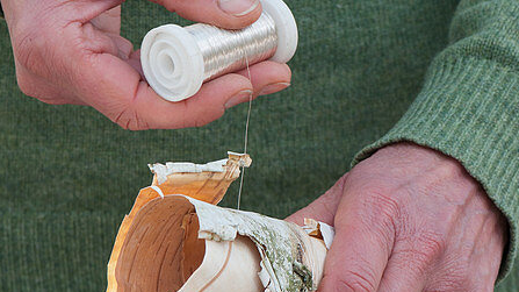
Q: Sanity check: how long is the spool of thread at column 216, row 49 really? (in metres) Just the number.
A: 0.078
Q: Looking at this photo, what's the depth of the second birch bark cone at column 202, row 275? (in metres) Just the number.
A: 0.893
